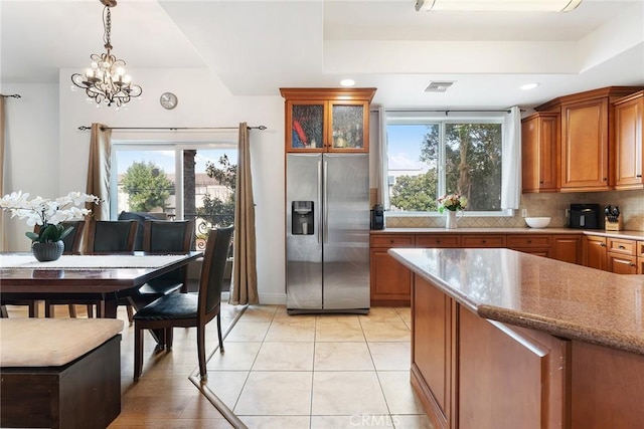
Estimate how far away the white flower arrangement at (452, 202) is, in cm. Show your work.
Endpoints: (438, 204), (467, 201)
Actual span ≈ 37.5 cm
Span in the image = √((467 - 438)² + (204 - 201)²) = 29 px
Focal length ≈ 320 px
Depth = focal length · actual span / span in the image = 320 · 37.5 / 29 = 413.8 cm
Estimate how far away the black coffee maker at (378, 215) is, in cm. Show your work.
Endpoints: (377, 203), (377, 230)
Actual span ≈ 32.6 cm
Span in the image = 230 - 203 = 27 px
Depth = focal length · actual span / span in the image = 320 · 32.6 / 27 = 386.4 cm
